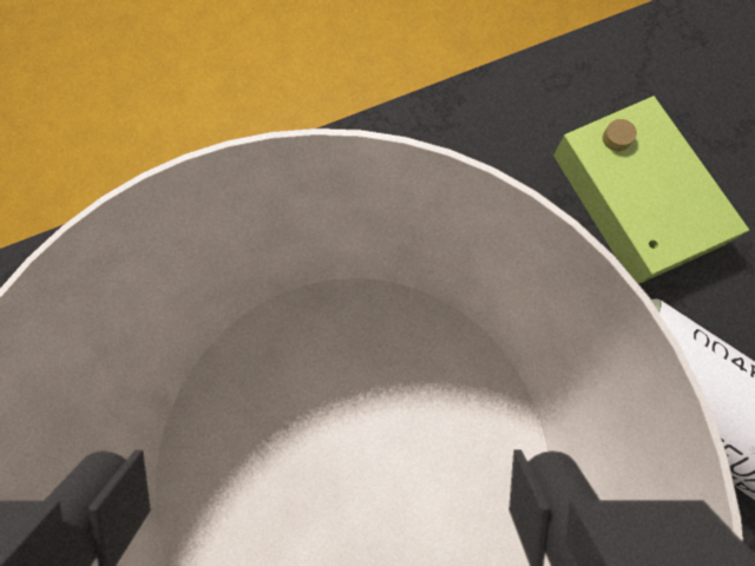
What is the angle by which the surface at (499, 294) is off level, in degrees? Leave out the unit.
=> 80
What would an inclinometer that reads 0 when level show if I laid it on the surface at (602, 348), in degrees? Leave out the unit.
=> 87
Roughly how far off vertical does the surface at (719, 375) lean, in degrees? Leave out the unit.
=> 85
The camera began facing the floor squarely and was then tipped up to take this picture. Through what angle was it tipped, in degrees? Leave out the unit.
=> 16
